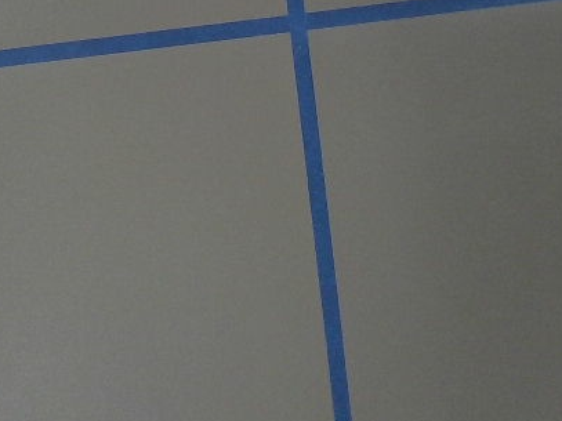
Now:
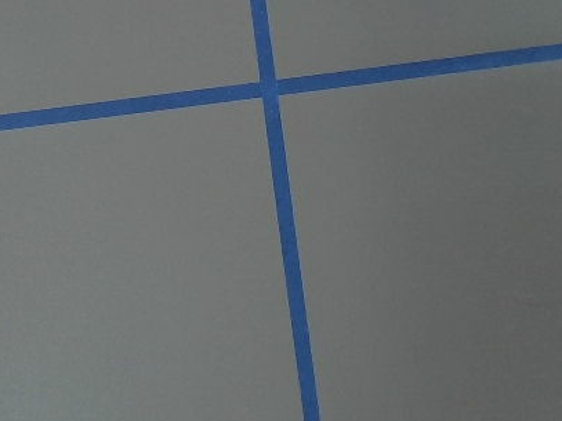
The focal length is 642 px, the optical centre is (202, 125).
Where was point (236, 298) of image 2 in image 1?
[260, 246]
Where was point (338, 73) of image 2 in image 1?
[372, 7]
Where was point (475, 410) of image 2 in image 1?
[509, 362]
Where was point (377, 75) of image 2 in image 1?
[413, 9]
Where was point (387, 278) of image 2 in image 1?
[420, 224]
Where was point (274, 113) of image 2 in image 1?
[302, 49]
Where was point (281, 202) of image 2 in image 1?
[308, 144]
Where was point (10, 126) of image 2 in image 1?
[18, 61]
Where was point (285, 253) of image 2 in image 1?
[312, 198]
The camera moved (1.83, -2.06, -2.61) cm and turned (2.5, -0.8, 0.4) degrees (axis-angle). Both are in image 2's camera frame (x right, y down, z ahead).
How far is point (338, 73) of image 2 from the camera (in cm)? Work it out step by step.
In image 1: (372, 7)
Lens distortion: small
Without the rotation = (372, 7) rotated by (-2.5, 0.8, -0.4) degrees = (380, 34)
Parallax in x = 380 - 338 = 42 px
Pixels from centre = 380 - 202 = 178 px
Depth = (focal length × move right - pixels from centre × move ahead) / parallax = (642 × 1.83 - 178 × (-2.61)) / 42 = (1174.86 - (-464.58)) / 42 = 1639.44 / 42 = 39.0 cm
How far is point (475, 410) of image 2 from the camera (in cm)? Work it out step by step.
In image 1: (509, 362)
Lens distortion: small
Without the rotation = (509, 362) rotated by (-2.5, 0.8, -0.4) degrees = (527, 394)
Parallax in x = 527 - 475 = 52 px
Pixels from centre = 527 - 202 = 325 px
Depth = (focal length × move right - pixels from centre × move ahead) / parallax = (642 × 1.83 - 325 × (-2.61)) / 52 = (1174.86 - (-848.25)) / 52 = 2023.11 / 52 = 38.9 cm
